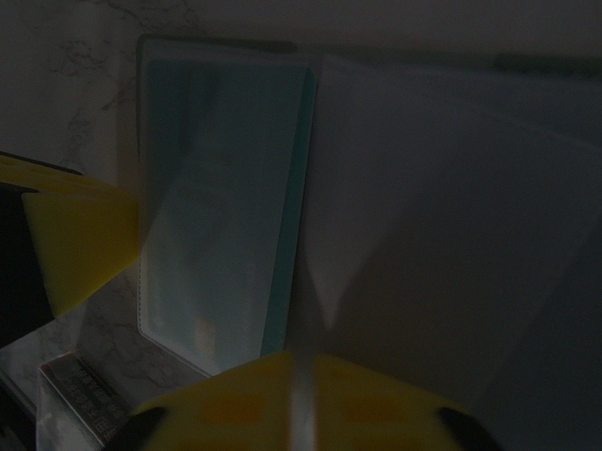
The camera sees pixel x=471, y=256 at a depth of 8 centimetres.
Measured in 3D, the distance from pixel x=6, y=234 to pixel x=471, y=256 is 11 centimetres.
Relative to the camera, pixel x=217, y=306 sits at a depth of 10 centimetres.
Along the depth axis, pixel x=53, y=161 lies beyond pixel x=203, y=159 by 7 centimetres.
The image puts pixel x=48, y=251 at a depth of 10 centimetres.
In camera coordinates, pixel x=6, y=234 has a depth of 9 centimetres.
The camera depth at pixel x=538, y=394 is 7 centimetres.
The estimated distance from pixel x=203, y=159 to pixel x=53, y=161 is 11 centimetres.
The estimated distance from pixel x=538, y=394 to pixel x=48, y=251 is 12 centimetres.
